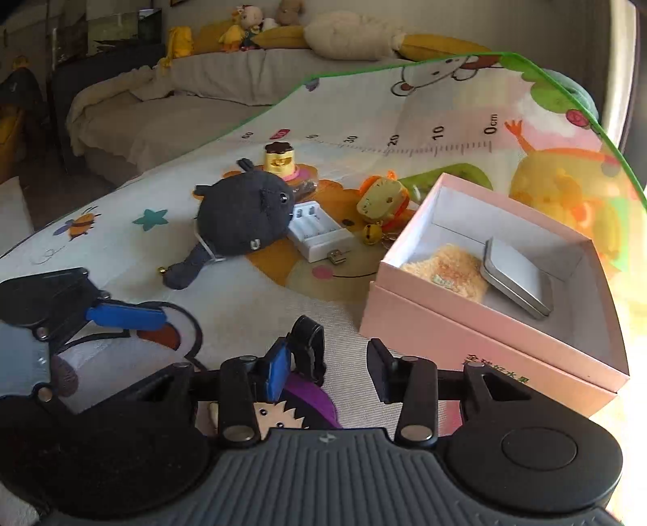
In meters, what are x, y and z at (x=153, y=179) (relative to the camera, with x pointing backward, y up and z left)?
(-0.382, 0.140, 0.257)

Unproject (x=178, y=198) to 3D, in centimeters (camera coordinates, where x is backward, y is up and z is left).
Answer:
(-34.2, 9.5, 18.6)

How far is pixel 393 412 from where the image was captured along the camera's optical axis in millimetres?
172

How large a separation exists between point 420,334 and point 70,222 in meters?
0.420

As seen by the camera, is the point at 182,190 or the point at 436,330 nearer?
the point at 436,330

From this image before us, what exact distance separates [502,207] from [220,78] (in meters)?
1.607

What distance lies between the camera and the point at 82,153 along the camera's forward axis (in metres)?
1.348

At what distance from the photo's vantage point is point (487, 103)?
40.2 centimetres

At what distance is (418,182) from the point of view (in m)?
0.453

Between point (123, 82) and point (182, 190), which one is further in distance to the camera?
point (123, 82)

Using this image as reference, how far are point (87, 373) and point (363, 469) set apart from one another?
0.704 ft

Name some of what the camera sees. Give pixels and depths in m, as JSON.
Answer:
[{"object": "yellow lion toy", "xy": [382, 202], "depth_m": 0.314}, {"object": "black plush", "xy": [242, 218], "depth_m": 0.233}, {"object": "open pink box", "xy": [505, 278], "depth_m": 0.233}, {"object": "yellow pudding toy", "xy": [279, 161], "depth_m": 0.391}, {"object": "white battery charger", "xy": [319, 237], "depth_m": 0.275}]

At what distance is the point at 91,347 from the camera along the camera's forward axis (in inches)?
6.86

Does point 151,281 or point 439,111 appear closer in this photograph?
point 151,281

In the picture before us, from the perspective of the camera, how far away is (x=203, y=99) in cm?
130.0

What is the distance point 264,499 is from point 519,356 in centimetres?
16.9

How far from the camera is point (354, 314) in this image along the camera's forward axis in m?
0.231

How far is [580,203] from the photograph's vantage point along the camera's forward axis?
289 millimetres
